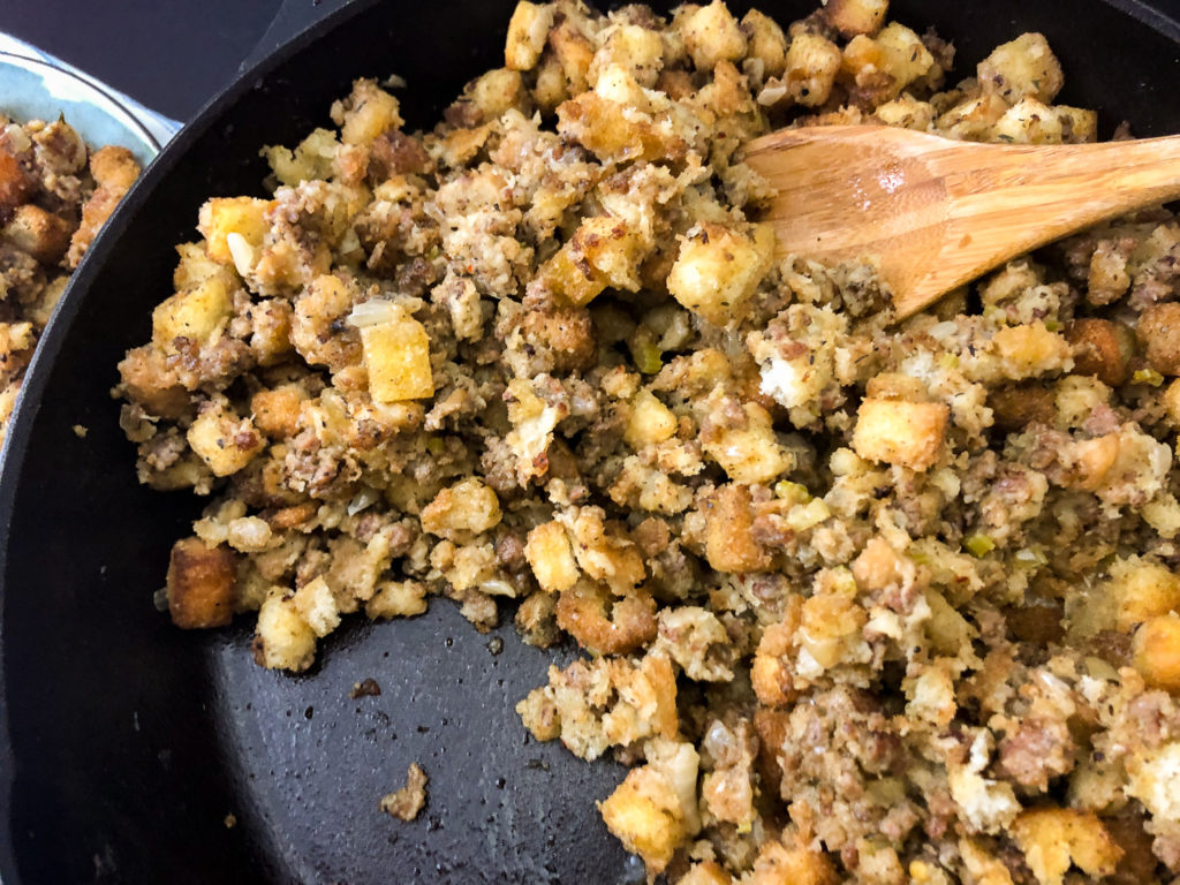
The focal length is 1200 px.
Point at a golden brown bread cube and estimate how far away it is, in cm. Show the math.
Position in the image: (720, 269)
Edge pixels: (680, 302), (771, 228)
Size in pixels = sqrt((771 - 680)^2 + (302 - 228)^2) = 117 px
Real size: about 2.7 cm
Distance = focal length * real size / size in pixels = 1200 * 2.7 / 117 = 27.7 cm
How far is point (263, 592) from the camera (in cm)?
29.3
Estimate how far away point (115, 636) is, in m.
0.28
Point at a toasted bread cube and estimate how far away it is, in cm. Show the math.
Position in the image: (656, 803)
Edge pixels: (638, 854), (678, 743)
Size in pixels = sqrt((678 - 638)^2 + (854 - 743)^2) = 118 px
Real size: about 2.5 cm
Distance = focal length * real size / size in pixels = 1200 * 2.5 / 118 = 25.4 cm
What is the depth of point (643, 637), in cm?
27.2
